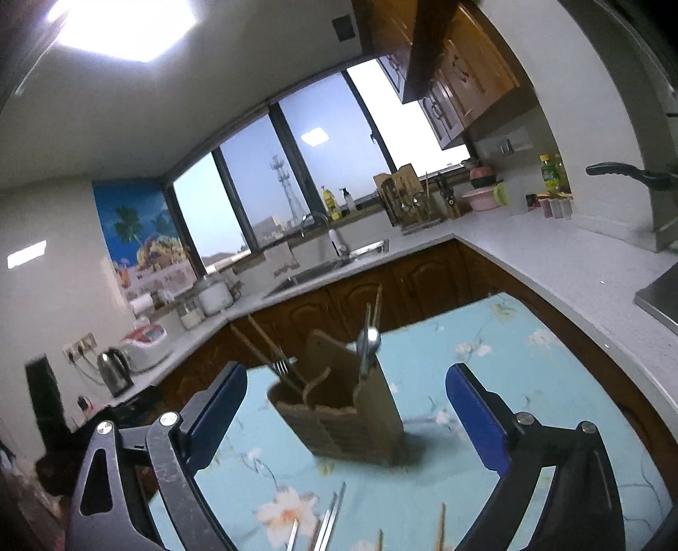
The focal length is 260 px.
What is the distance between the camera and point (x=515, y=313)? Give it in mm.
Roughly 458 millimetres from the viewpoint.

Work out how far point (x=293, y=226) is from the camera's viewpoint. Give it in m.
The depth is 2.053 metres.

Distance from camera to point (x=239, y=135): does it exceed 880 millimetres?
yes

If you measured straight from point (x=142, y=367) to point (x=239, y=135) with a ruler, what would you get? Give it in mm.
Roughly 1968 millimetres.

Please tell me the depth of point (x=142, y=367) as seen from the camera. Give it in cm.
Somewhere near 104.8 centimetres.

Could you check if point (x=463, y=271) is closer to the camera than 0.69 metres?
no

